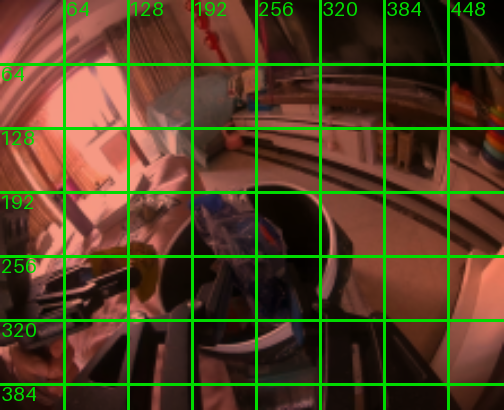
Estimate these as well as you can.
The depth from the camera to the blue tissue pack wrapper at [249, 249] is 0.109 meters.
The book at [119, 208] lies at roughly 0.409 meters from the camera.
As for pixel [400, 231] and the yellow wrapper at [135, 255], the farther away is pixel [400, 231].
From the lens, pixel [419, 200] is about 0.650 meters away.
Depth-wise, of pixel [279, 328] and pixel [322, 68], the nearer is pixel [279, 328].
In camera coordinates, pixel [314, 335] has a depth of 0.064 meters.
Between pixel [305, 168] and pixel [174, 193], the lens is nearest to pixel [174, 193].
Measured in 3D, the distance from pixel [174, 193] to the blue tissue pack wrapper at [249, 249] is 0.331 meters.
